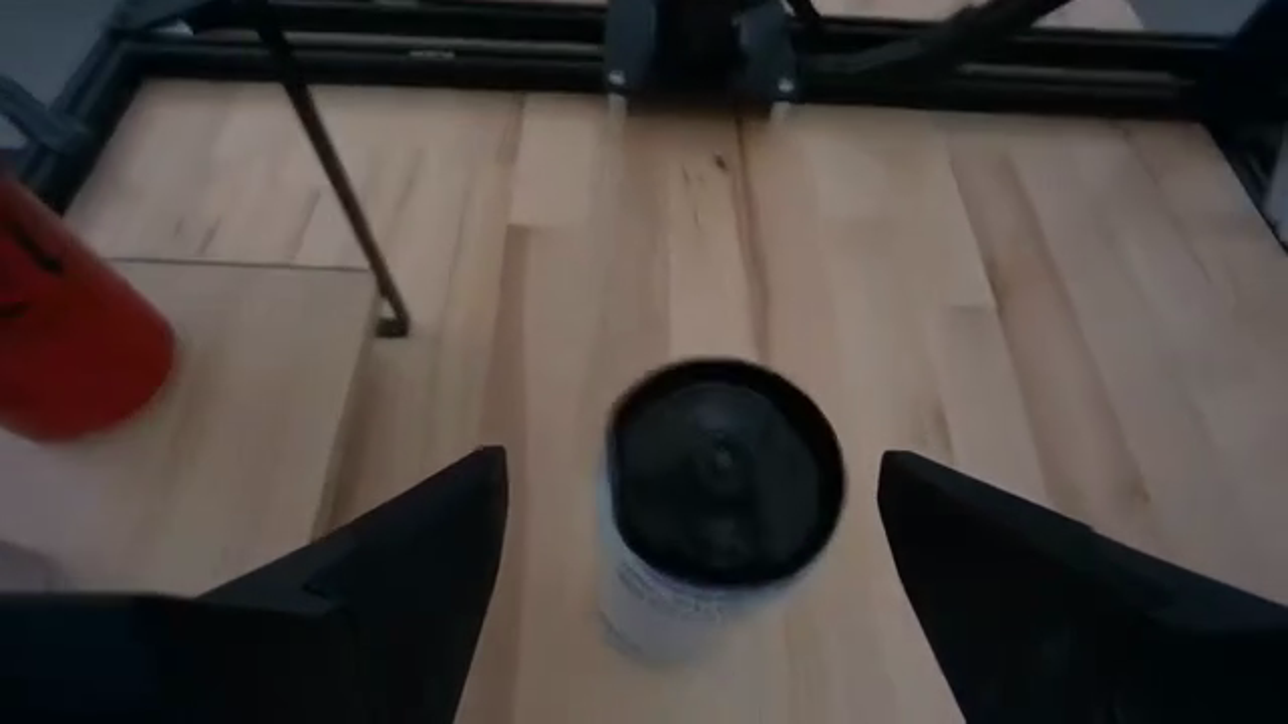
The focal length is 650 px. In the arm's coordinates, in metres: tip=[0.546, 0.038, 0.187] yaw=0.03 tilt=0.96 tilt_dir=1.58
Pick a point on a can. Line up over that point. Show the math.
Can: at (719, 501)
Going straight down, the gripper lands at: (692, 546)
Error right in the picture ≈ 0.006 m
Error up in the picture ≈ 0.010 m
Picture right, in the arm's axes = (cos(yaw), sin(yaw)) = (cos(0.03), sin(0.03)) = (1.000, 0.030)
Picture up, in the arm's axes = (-sin(yaw), cos(yaw)) = (-0.030, 1.000)
Move = error right · picture right + error up · picture up = 0.006 · (1.000, 0.030) + 0.010 · (-0.030, 1.000) = (0.006, 0.010) m
Goal = tip + move = (0.546, 0.038) + (0.006, 0.010) = (0.552, 0.048) m
Length of the move = √(0.006² + 0.010²) = 0.012 m
Lined up to begin with (within 0.02 m)? 0.012 < 0.02, so yes
